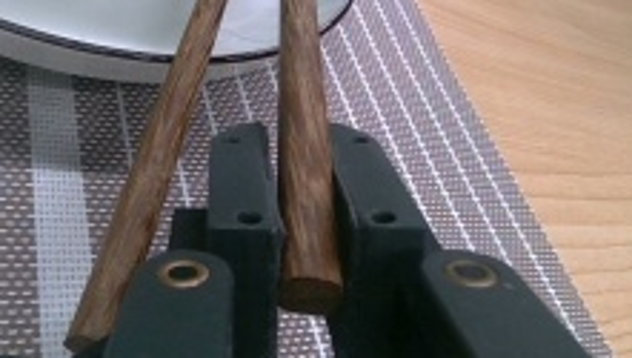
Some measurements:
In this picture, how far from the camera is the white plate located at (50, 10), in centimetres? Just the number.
14.8
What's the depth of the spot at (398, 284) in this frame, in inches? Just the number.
3.1
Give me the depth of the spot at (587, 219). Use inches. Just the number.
9.5
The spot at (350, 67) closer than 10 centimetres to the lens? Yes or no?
No
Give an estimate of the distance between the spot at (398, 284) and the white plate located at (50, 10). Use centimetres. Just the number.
11.8
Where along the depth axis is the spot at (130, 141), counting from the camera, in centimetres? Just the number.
14.9
